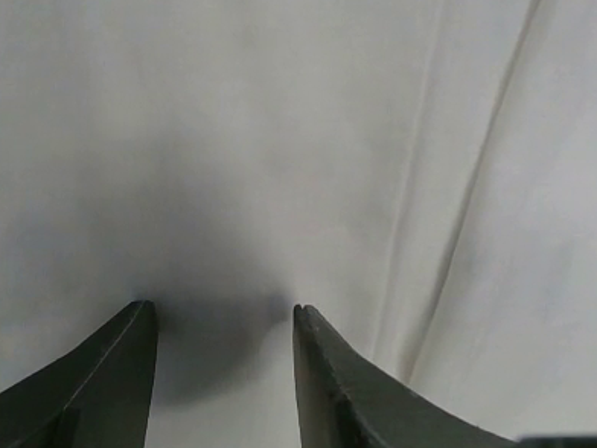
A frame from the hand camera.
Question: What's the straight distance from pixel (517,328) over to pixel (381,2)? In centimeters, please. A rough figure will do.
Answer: I get 12 centimeters.

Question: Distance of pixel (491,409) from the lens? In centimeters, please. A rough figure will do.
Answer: 22 centimeters or so.

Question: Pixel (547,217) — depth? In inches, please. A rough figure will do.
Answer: About 7 inches from the camera.

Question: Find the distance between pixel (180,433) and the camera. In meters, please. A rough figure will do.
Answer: It's 0.17 meters away.

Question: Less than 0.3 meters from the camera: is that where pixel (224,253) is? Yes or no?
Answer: yes

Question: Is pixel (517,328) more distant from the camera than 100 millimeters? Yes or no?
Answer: yes

